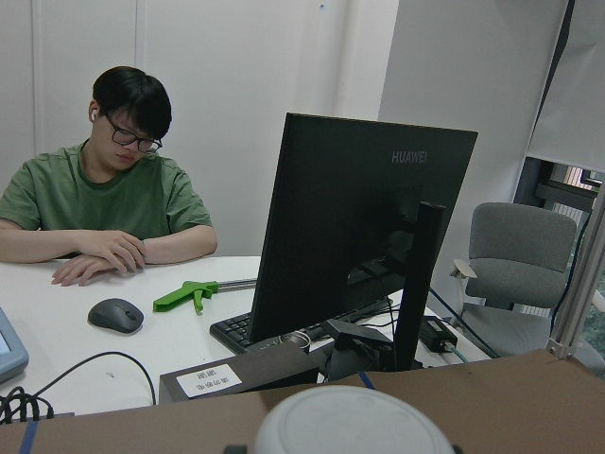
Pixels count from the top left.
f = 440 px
The mouse at column 116, row 314 is approximately 62 mm in width.
The distance separating the green shirt at column 149, row 200 and the mouse at column 116, row 314 is roughly 468 mm.
End to end, the mouse at column 116, row 314 spans about 98 mm.
